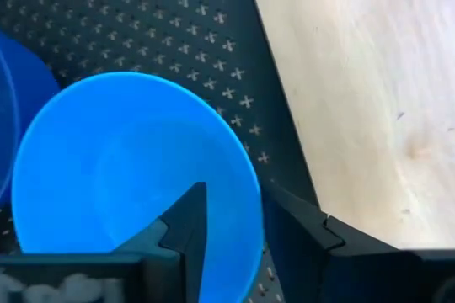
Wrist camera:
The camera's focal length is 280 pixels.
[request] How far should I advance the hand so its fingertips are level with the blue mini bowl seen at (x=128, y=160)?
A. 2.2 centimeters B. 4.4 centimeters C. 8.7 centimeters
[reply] B. 4.4 centimeters
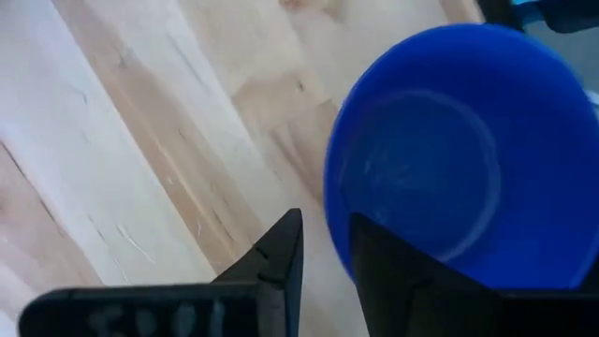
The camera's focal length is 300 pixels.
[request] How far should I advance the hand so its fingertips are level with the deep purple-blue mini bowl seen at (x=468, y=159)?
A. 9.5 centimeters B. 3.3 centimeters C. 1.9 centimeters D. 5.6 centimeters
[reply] D. 5.6 centimeters
